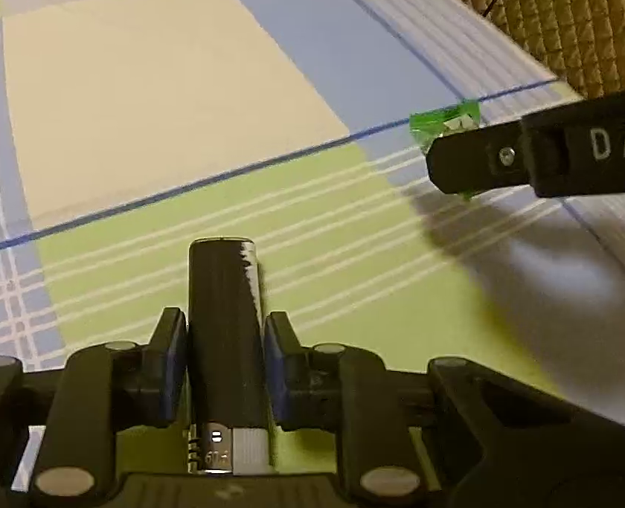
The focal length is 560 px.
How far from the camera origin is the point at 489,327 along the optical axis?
203 millimetres

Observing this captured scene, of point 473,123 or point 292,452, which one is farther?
point 473,123

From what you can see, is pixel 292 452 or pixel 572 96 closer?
pixel 292 452

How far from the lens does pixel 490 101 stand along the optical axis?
0.292 meters

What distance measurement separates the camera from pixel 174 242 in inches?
8.06

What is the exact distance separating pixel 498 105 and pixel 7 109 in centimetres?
25.8

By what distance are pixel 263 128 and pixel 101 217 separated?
86 mm

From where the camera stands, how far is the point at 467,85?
0.297 metres

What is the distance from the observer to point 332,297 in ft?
0.662

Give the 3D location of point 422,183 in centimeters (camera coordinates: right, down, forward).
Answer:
(5.0, -3.1, 24.4)

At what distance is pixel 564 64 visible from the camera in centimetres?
70.3

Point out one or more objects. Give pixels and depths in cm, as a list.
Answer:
- checked tablecloth (123, 88): 25.2 cm
- black lighter (226, 334): 15.7 cm

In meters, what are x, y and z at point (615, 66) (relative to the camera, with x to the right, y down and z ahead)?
(0.415, -0.232, 0.634)

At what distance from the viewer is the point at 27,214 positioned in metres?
0.199

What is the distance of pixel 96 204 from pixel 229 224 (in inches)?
2.13

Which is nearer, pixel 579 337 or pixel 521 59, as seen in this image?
pixel 579 337

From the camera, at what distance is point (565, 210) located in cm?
24.8

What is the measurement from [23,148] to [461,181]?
0.183 m
